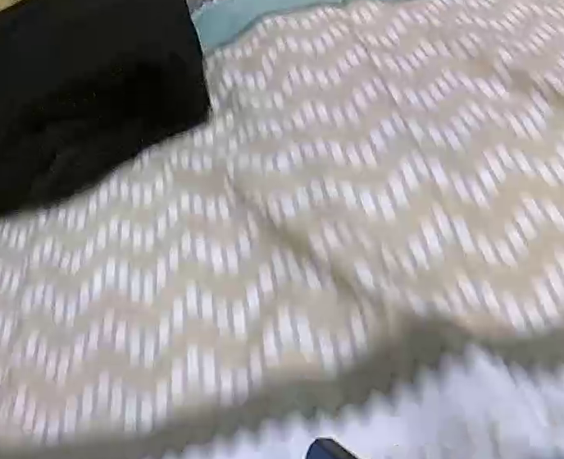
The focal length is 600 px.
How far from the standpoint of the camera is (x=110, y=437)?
212 millimetres

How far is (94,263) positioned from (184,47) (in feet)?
0.458

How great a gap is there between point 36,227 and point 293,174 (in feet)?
0.498

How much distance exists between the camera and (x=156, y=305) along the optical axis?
0.255 metres

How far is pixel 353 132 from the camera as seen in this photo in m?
0.287

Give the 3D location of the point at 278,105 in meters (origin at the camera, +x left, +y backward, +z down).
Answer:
(0.000, -0.324, -0.066)

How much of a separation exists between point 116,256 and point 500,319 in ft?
0.585

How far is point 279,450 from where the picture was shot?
0.187 meters

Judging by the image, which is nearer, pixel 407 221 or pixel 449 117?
pixel 407 221

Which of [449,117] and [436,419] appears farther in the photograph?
[449,117]

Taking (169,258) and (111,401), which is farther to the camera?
(169,258)

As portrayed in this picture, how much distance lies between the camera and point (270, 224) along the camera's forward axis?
0.257m

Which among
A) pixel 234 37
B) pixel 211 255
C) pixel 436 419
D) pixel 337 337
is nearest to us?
pixel 436 419

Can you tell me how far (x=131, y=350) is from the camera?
0.792 feet

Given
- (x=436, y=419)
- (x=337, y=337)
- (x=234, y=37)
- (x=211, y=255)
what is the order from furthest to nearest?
(x=234, y=37), (x=211, y=255), (x=337, y=337), (x=436, y=419)

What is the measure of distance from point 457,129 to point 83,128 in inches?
7.91

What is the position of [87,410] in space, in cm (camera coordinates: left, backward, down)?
(7.5, -22.4, 7.0)

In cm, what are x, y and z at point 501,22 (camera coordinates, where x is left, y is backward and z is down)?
(-13.3, -33.3, -12.1)

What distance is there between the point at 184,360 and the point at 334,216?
82mm

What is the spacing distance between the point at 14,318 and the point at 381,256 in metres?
0.177

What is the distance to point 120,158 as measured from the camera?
0.339 metres

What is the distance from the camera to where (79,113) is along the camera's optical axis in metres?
0.333

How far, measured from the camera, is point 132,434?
0.210 m
